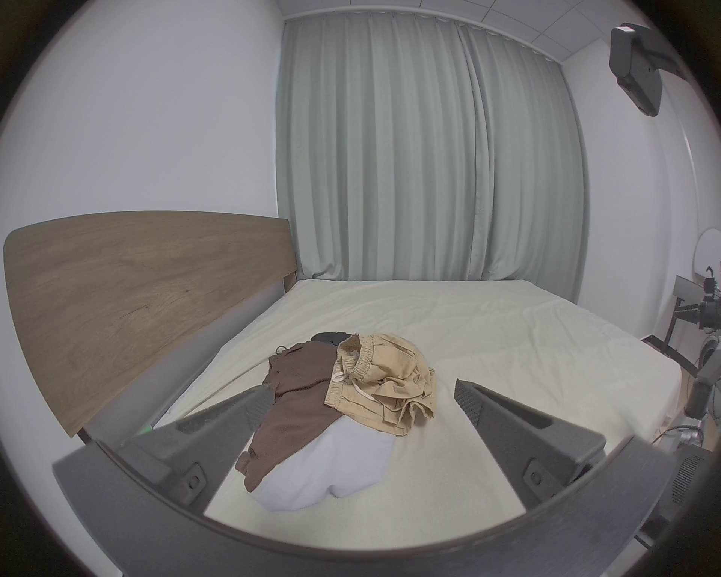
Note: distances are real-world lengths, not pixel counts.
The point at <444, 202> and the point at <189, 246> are 1517 millimeters apart.
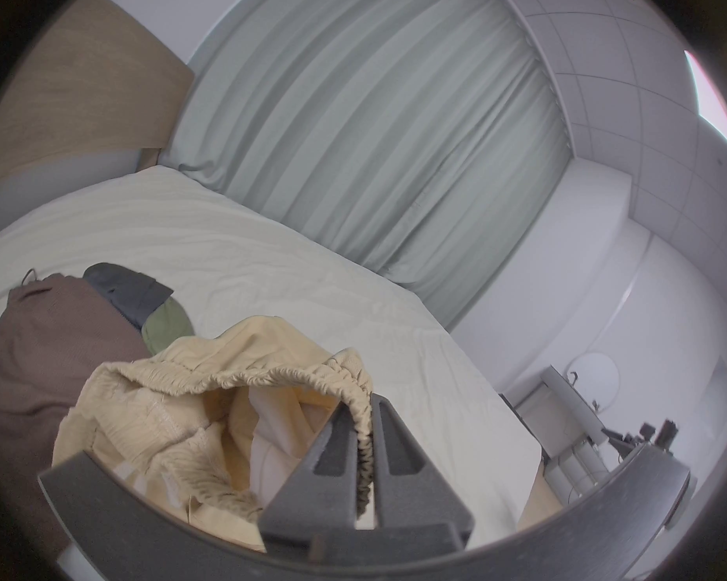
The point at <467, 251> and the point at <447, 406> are 1462 millimeters apart.
